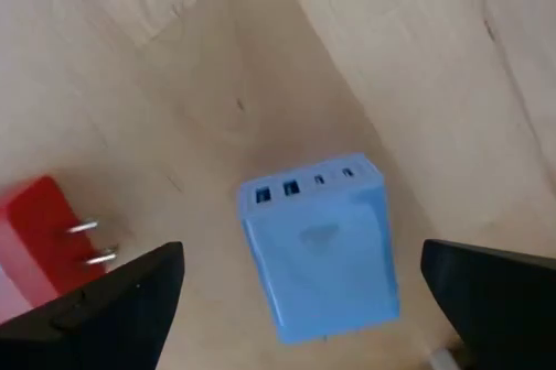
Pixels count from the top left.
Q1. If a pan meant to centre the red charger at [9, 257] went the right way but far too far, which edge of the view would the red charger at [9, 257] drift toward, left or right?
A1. right

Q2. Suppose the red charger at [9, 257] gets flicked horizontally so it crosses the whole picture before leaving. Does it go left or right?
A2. right

